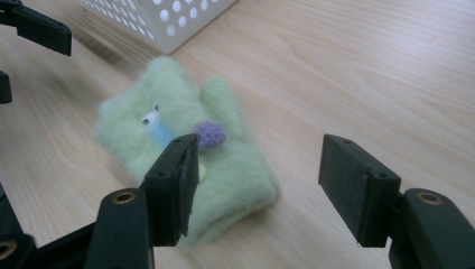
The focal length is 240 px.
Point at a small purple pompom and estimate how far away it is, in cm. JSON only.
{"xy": [210, 131], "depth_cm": 12.8}
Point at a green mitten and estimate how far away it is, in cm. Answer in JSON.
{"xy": [163, 110], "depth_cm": 14.2}
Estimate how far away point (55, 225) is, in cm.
16.8
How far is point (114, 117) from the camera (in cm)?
14.7
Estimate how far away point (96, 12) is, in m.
0.301
